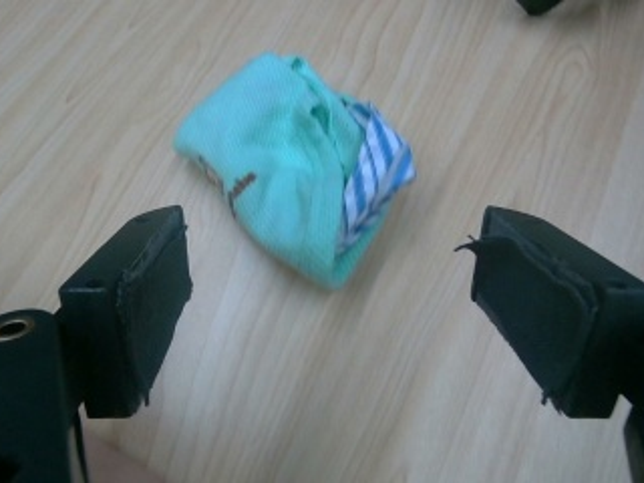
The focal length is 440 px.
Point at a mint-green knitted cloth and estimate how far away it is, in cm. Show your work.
Position in the image: (272, 135)
Edge pixels: (226, 81), (367, 243)
Apparent size = √((367 − 226)² + (243 − 81)²) = 215 px
Physical size ≈ 11.9 cm
Depth = focal length × physical size ÷ apparent size = 440 × 11.9 ÷ 215 = 24.4 cm
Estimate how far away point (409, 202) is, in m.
0.24
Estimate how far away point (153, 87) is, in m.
0.30
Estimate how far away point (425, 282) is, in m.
0.22
